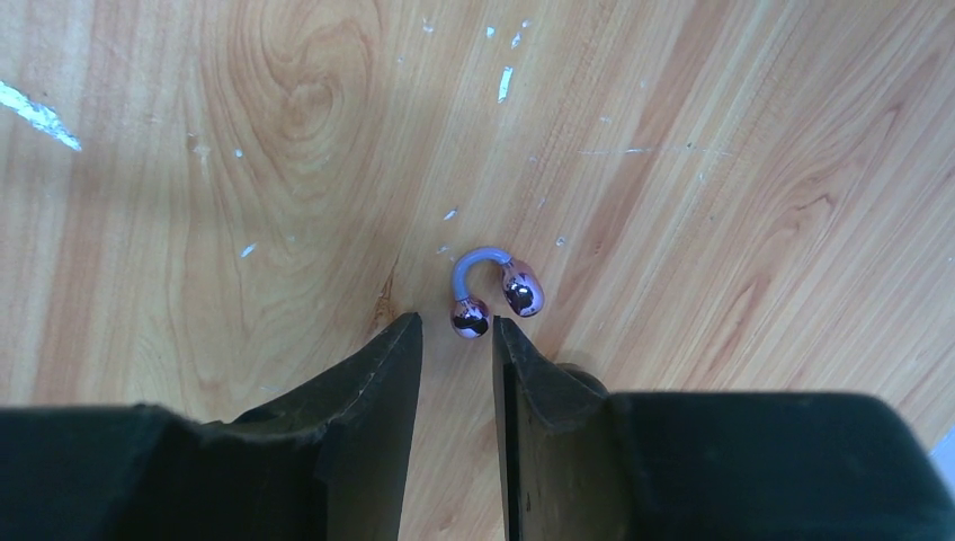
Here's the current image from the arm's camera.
the glossy purple earbud horizontal offset from tool tip	Right by 0.8 inches.
depth reading for the glossy purple earbud	5.7 inches.
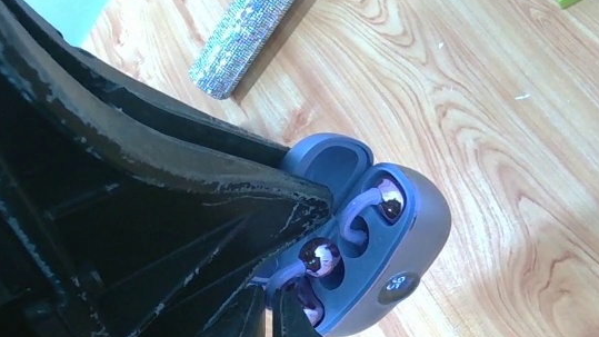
the earbud seen at (385, 197) horizontal offset from tool tip	Right by 1.3 inches.
depth reading for the blue charging case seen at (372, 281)	5.5 inches.
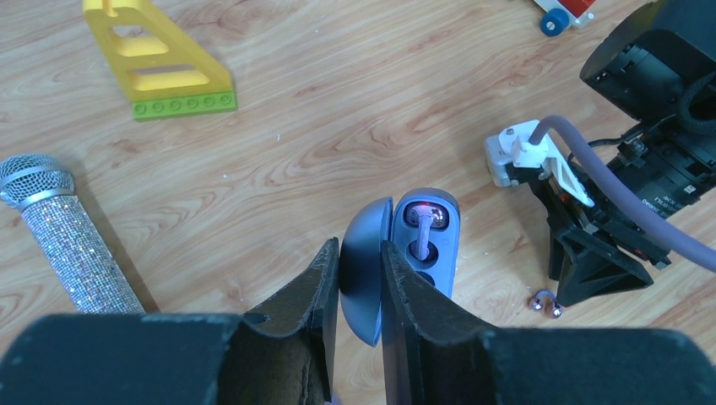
the glittery microphone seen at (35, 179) horizontal offset from tool tip	Left by 10.5 inches.
depth reading for the glittery microphone	11.6 inches.
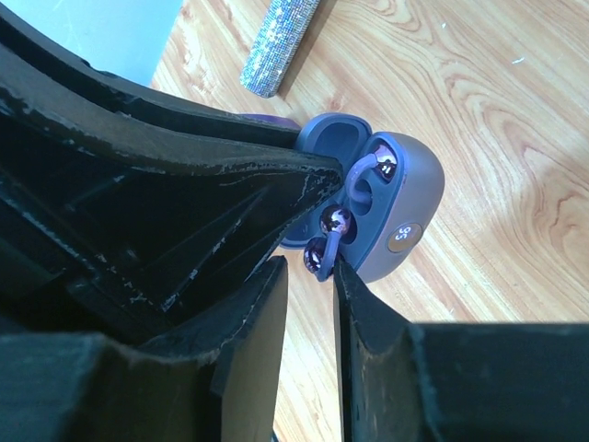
the blue charging case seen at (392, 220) horizontal offset from tool tip	Right by 1.2 inches.
depth reading for the earbud seen at (321, 248)	6.0 inches.
